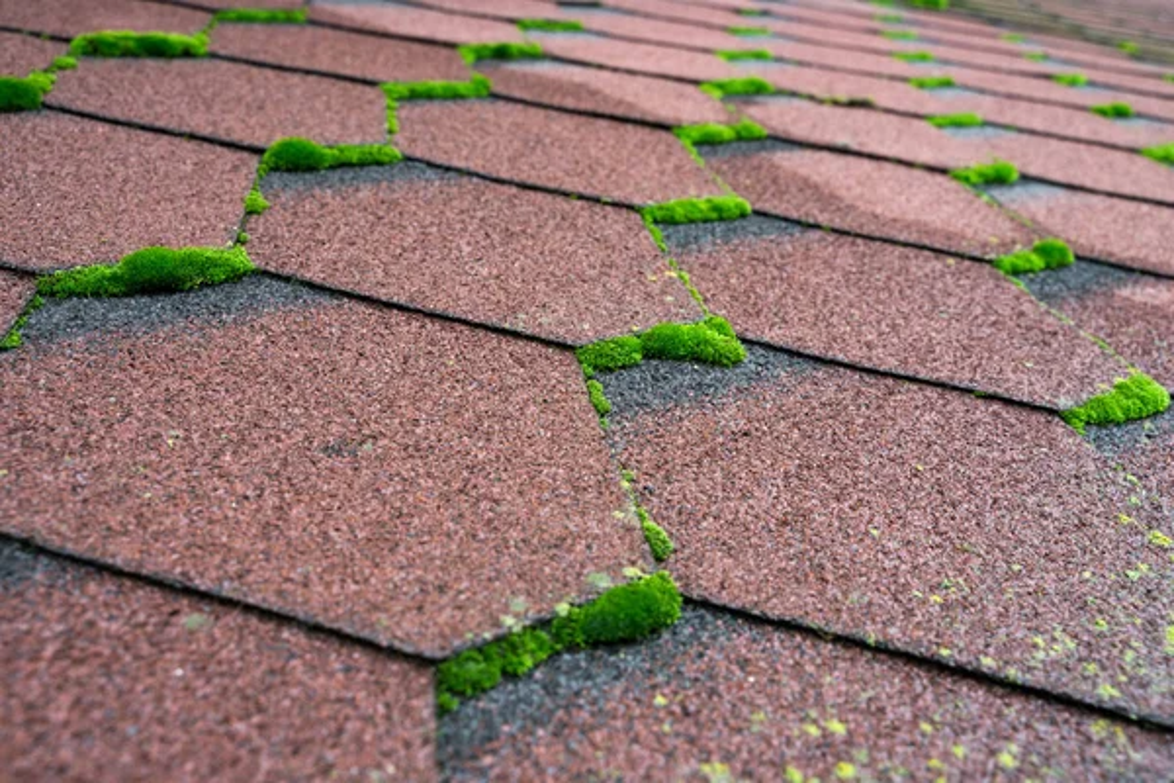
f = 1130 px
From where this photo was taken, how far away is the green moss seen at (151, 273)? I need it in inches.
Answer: 26.2 inches.
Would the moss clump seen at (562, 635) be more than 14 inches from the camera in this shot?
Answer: Yes.
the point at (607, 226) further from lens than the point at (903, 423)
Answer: Yes.
